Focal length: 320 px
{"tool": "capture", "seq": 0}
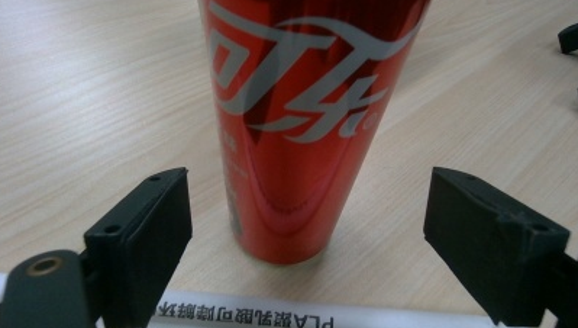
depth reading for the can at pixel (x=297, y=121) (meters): 0.08
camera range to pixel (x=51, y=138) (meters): 0.20
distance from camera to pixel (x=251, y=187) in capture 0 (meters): 0.11
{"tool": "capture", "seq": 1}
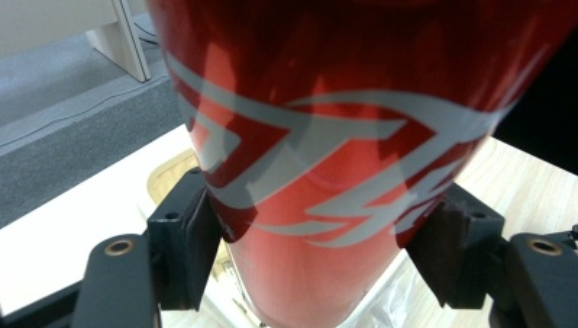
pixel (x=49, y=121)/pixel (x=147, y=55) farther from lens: pixel (x=147, y=55)
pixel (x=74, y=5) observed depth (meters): 1.26
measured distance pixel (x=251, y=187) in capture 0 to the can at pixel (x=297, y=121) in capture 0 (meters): 0.04
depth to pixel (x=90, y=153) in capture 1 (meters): 1.29
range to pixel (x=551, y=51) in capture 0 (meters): 0.33
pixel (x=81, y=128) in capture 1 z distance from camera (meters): 1.39
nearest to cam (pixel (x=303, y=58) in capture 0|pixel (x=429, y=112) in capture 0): pixel (x=303, y=58) in capture 0
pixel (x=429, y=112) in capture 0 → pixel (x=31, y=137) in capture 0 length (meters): 0.28
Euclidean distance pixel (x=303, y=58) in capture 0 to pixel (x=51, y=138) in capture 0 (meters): 0.20
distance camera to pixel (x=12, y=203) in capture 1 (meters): 1.11
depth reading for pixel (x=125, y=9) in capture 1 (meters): 1.40
